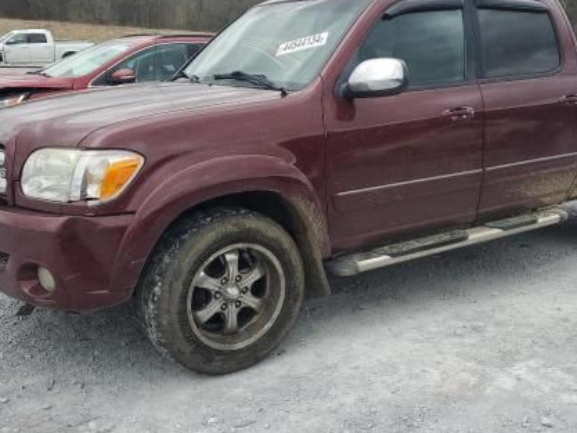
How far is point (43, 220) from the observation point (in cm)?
326

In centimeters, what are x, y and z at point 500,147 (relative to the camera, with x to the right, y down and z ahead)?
(134, -44, 448)

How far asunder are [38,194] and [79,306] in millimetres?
543

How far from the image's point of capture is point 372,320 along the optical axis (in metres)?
4.35

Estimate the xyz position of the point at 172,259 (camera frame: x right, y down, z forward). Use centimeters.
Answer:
(-54, 20, 340)

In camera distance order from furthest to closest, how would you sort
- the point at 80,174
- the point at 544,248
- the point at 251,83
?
the point at 544,248 → the point at 251,83 → the point at 80,174

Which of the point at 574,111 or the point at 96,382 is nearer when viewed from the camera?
the point at 96,382

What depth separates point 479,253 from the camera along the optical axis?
5638 millimetres

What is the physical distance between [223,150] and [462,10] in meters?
2.00

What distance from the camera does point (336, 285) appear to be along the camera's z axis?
4.97 metres

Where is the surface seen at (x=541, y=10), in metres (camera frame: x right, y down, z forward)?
(1.79, -1.46, 4.98)

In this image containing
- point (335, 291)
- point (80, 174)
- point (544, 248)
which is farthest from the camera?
point (544, 248)

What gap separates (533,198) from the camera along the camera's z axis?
4.85 metres

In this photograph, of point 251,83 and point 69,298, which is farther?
point 251,83

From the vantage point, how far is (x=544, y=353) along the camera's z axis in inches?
151

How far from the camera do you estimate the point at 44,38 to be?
3412 centimetres

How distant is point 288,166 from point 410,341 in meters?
1.24

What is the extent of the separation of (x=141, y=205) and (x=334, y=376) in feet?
4.21

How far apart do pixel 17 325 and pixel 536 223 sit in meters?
3.35

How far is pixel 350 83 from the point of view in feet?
12.4

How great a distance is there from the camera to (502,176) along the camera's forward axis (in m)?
4.55

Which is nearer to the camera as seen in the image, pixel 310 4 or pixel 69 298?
pixel 69 298

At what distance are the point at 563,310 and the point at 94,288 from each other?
2.86 meters
